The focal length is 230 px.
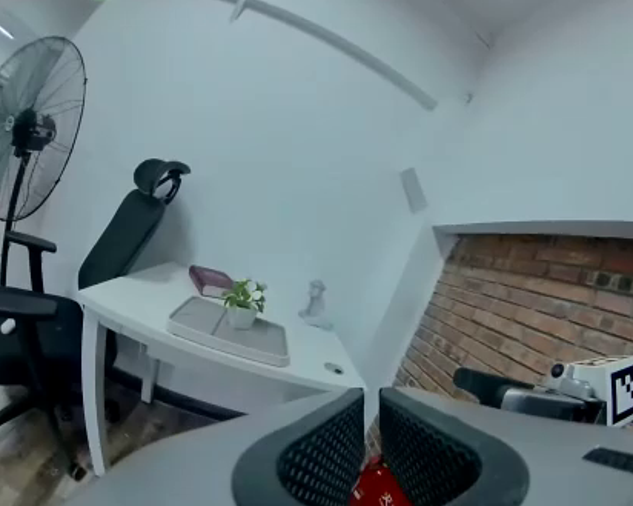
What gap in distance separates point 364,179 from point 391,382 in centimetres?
105.1

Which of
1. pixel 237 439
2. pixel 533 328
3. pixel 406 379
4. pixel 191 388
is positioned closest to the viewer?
pixel 237 439

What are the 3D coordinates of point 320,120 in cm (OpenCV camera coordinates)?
(0.0, -64.8, 108.2)

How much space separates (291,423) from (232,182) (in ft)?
3.639

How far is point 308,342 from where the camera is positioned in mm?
783

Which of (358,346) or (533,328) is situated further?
(358,346)

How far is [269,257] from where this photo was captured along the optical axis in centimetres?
108.7

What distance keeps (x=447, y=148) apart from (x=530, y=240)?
67.5cm

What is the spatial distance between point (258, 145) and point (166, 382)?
49.06 inches

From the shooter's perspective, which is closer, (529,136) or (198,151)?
(529,136)

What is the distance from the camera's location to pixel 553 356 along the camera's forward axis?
0.389m

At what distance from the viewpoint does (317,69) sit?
106.2cm

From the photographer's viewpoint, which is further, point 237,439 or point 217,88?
point 217,88

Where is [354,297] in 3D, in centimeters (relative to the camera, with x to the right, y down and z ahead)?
(18.7, 22.6, 115.0)

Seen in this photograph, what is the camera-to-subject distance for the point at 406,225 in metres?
1.155

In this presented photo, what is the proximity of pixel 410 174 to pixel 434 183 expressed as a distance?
123mm

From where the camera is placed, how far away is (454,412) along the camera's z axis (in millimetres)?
60

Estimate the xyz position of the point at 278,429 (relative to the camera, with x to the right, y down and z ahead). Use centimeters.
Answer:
(-1.6, 6.1, 6.9)

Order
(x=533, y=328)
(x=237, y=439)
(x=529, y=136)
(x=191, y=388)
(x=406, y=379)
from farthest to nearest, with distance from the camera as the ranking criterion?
(x=191, y=388) → (x=406, y=379) → (x=529, y=136) → (x=533, y=328) → (x=237, y=439)

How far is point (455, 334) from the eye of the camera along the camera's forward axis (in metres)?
0.781

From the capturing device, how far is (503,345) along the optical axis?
1.841ft

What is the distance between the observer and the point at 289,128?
1065 mm

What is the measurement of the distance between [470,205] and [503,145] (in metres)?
0.314
